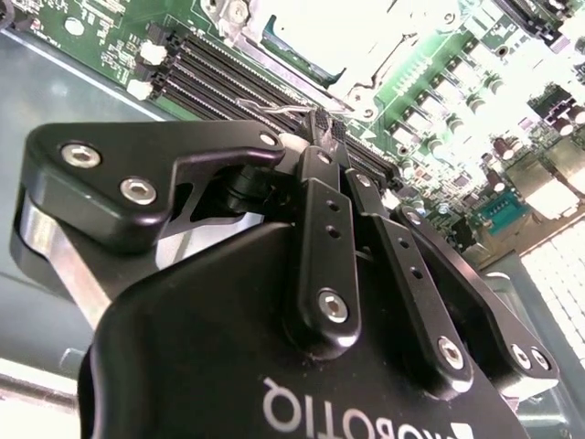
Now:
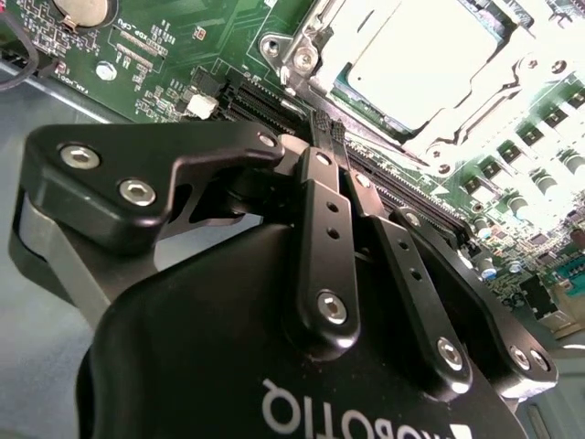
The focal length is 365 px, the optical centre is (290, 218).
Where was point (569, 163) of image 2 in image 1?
[473, 106]
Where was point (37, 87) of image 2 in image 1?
[15, 39]
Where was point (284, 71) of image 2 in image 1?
[222, 24]
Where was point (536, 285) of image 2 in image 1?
[463, 225]
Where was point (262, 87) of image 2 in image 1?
[206, 40]
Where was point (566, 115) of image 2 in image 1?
[461, 61]
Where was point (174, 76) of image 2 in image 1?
[132, 31]
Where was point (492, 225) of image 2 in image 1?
[417, 167]
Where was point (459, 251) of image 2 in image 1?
[387, 189]
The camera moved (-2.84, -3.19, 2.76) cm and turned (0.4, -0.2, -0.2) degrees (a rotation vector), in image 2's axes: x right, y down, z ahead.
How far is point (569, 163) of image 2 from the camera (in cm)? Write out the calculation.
Same point in image 1: (473, 106)
Lens distortion: small
Without the rotation = (473, 106) rotated by (-0.4, 0.2, 0.2) degrees = (475, 109)
Shift in x = 475 - 569 = -94 px
Pixels from centre = 475 - 290 = 185 px
Depth = (focal length * move right - pixels from centre * move ahead) / shift = (365 * (-2.84) - 185 * 2.76) / (-94) = (-1036.6 - 510.6) / (-94) = -1547.2 / (-94) = 16.5 cm
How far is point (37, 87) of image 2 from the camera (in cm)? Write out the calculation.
Same point in image 1: (15, 39)
Lens distortion: small
Without the rotation = (15, 39) rotated by (-0.4, 0.2, 0.2) degrees = (19, 42)
Shift in y = 42 - 87 = -45 px
Pixels from centre = 42 - 218 = -176 px
Depth = (focal length * move down - pixels from centre * move ahead) / shift = (365 * (-3.19) - (-176) * 2.76) / (-45) = (-1164.35 - (-485.76)) / (-45) = -678.59 / (-45) = 15.1 cm
